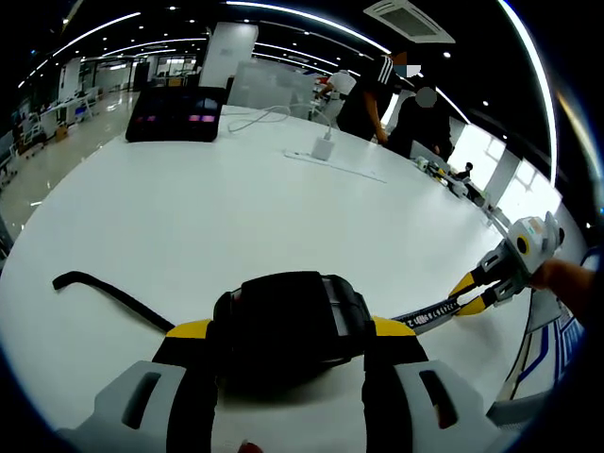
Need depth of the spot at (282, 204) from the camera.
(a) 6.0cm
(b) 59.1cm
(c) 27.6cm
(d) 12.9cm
c

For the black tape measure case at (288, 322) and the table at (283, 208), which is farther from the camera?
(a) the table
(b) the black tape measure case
a

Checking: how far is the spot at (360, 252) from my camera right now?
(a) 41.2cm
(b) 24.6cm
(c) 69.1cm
b

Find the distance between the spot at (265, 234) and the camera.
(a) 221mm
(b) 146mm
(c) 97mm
a

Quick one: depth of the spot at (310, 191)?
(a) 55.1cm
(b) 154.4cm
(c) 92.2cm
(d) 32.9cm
d

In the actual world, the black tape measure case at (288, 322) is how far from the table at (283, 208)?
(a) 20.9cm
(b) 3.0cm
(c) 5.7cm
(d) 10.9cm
a

